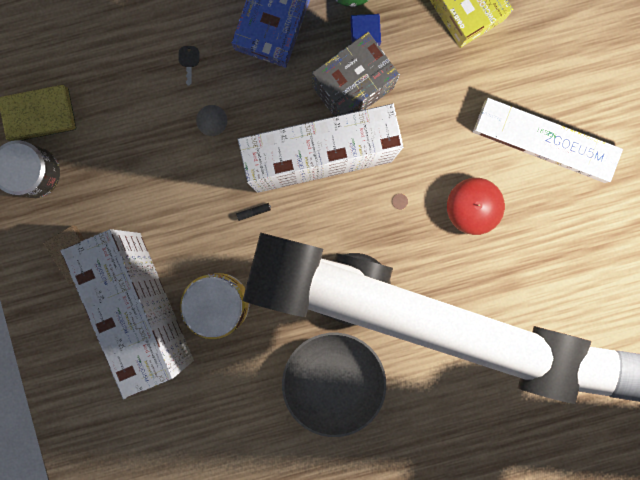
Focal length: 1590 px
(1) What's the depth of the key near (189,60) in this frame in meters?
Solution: approximately 2.04 m
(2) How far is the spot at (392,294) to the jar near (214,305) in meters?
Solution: approximately 0.25 m
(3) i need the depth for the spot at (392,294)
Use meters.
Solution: approximately 1.75 m
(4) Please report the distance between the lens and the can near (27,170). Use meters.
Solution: approximately 1.92 m
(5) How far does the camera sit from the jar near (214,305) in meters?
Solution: approximately 1.89 m
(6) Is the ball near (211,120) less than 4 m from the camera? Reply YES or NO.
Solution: YES
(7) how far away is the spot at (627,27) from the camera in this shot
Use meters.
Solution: approximately 2.05 m
